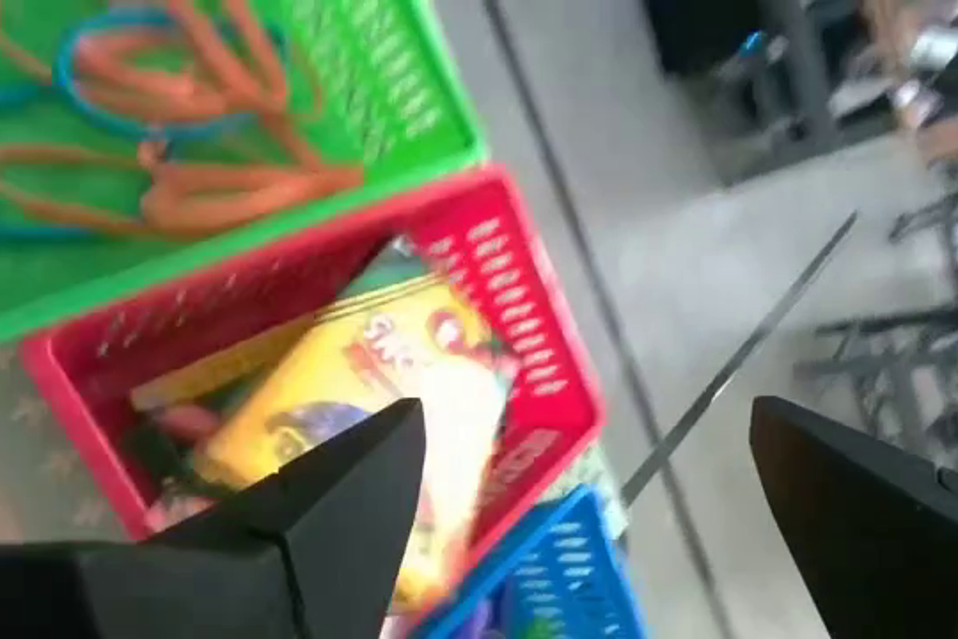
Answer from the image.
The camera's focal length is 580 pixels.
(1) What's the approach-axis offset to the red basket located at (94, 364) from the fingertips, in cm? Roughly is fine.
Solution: 5 cm
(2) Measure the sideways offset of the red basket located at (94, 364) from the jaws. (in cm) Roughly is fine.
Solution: left by 14 cm
